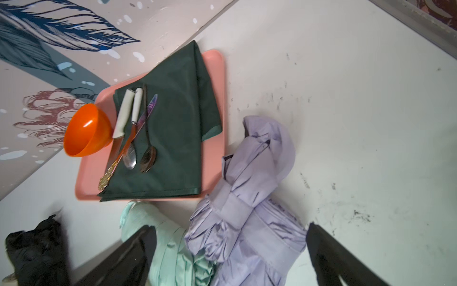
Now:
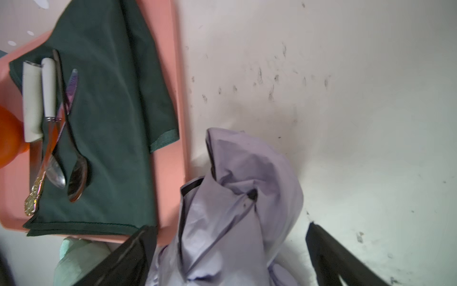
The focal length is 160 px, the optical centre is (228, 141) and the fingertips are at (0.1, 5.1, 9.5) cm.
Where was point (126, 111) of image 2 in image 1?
[189, 116]
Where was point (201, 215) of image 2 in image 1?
[241, 154]
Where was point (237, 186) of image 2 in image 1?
[260, 138]
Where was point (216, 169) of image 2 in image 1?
[249, 132]
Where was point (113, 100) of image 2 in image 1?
[181, 110]
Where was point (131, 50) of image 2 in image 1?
[197, 83]
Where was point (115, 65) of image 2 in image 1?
[186, 91]
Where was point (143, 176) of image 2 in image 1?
[195, 155]
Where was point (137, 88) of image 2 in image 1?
[198, 104]
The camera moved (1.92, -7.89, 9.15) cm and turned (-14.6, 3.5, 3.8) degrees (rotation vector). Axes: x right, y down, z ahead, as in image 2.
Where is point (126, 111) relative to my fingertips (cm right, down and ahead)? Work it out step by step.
Match in image 1: (189, 116)
Lens distortion: small
Without the rotation = (189, 116) rotated by (14.6, -3.5, -3.8) degrees = (172, 74)
Shift in x = 172 - 126 = 46 px
Pixels from centre = 172 - 228 = -56 px
Depth = (focal length * move right - pixels from centre * move ahead) / shift = (160 * 1.92 - (-56) * 9.15) / 46 = (307.2 - (-512.4)) / 46 = 819.6 / 46 = 17.8 cm
Right of the camera: about -11.4 cm
Down from the camera: about -3.1 cm
From the fingertips = (right, down, depth) - fingertips = (-11.4, -3.1, 17.8) - (0.1, 5.1, 9.5) = (-11.5, -8.2, 8.3) cm
Would closing now pinch that exact spot? no
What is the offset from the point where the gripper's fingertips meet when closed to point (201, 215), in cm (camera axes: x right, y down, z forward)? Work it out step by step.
Match in image 1: (241, 154)
Lens distortion: small
Without the rotation = (241, 154) rotated by (14.6, -3.5, -3.8) degrees = (231, 112)
Shift in y = 112 - 215 = -103 px
Pixels from centre = 112 - 141 = -29 px
Depth = (focal length * move down - pixels from centre * move ahead) / shift = (160 * (-7.89) - (-29) * 9.15) / (-103) = (-1262.4 - (-265.35)) / (-103) = -997.05 / (-103) = 9.7 cm
Right of the camera: about -1.7 cm
Down from the camera: about 4.1 cm
From the fingertips = (right, down, depth) - fingertips = (-1.7, 4.1, 9.7) - (0.1, 5.1, 9.5) = (-1.8, -1.0, 0.2) cm
Would closing now pinch that exact spot? maybe
